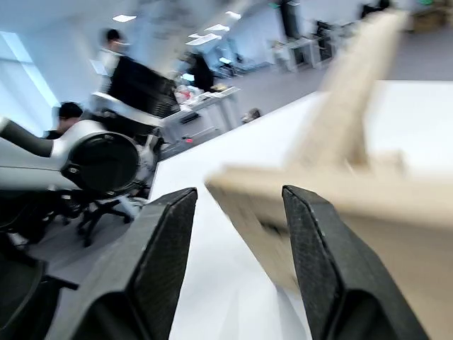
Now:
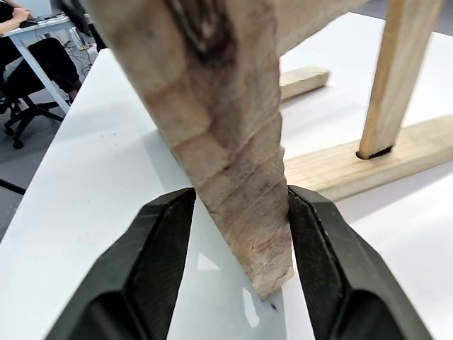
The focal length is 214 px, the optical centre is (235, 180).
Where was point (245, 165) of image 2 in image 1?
moved
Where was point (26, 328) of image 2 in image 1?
out of view
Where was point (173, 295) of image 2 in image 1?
on the gripper
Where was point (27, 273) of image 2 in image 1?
out of view
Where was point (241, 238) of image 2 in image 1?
moved
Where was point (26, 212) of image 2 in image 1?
out of view
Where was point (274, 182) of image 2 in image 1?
moved
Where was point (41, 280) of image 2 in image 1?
out of view
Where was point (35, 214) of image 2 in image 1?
out of view
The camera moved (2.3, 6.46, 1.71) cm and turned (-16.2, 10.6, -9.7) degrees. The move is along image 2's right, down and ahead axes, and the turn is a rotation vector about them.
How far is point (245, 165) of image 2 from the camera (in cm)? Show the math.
In image 1: it moved, so can't triangulate
Depth by eye ≈ 7.2 cm
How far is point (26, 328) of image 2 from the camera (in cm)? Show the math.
In image 1: out of view, so can't triangulate
Depth by eye ≈ 13.4 cm
